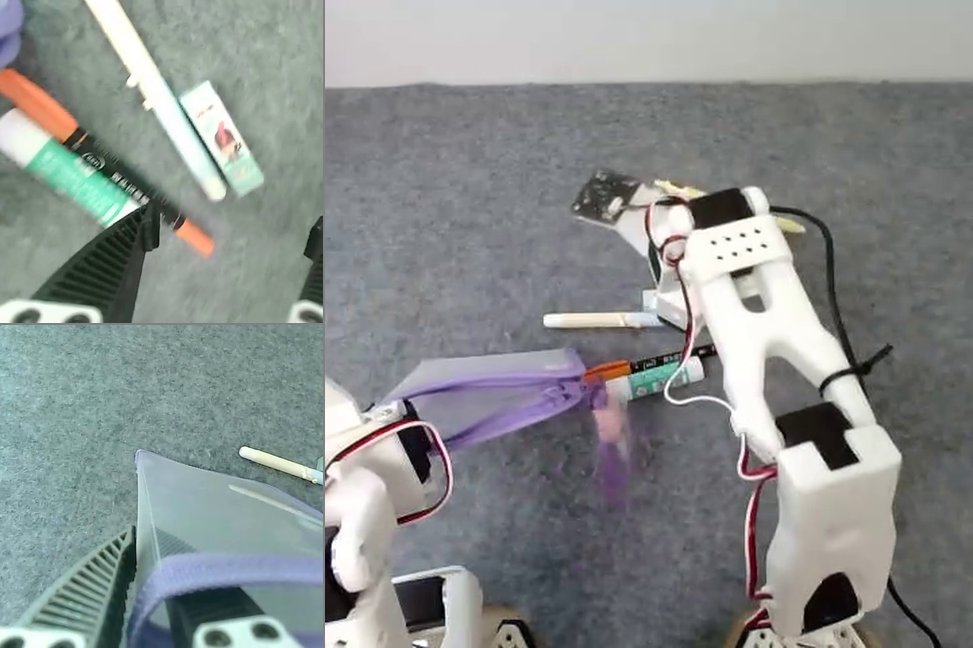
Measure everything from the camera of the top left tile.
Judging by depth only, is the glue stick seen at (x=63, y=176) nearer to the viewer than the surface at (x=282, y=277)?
yes
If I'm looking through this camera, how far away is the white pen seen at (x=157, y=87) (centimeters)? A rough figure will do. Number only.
15
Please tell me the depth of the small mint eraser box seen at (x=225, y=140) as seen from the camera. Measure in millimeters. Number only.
151
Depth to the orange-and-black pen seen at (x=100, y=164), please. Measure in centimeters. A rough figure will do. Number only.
16
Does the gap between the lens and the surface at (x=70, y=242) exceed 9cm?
yes
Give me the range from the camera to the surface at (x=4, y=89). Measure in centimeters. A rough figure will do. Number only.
14
